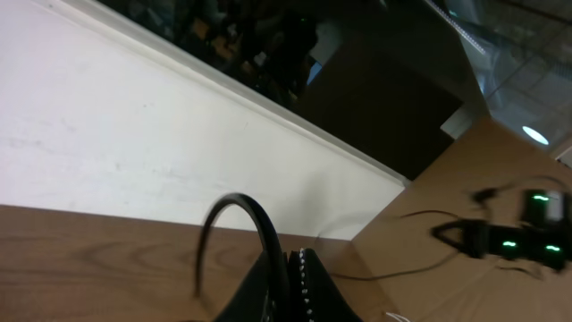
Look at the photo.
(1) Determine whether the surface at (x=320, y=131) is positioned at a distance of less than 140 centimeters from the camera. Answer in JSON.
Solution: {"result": true}
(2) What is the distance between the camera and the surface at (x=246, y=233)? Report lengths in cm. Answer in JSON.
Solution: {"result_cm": 88.9}
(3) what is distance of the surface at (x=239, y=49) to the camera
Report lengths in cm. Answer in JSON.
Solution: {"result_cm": 59.3}
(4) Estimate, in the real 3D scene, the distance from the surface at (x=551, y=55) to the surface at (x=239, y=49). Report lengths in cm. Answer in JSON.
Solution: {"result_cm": 330.1}
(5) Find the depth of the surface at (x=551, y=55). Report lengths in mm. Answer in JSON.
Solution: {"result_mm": 2619}
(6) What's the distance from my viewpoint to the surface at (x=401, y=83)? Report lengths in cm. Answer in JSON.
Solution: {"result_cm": 92.7}
